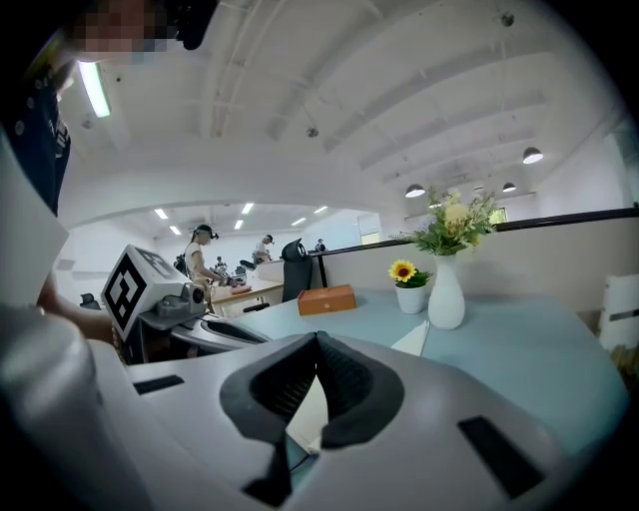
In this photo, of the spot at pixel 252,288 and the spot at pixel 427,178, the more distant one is the spot at pixel 427,178.
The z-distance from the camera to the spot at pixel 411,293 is 0.4 metres.
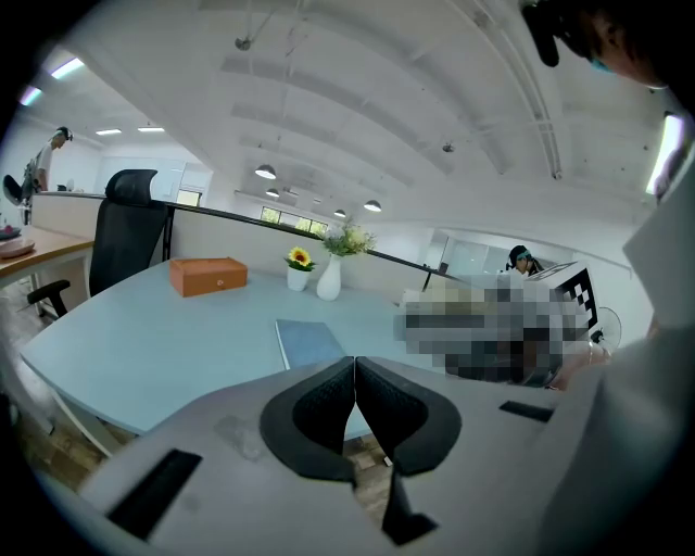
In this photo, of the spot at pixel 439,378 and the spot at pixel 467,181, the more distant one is the spot at pixel 467,181.
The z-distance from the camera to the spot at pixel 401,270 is 1.2 metres.
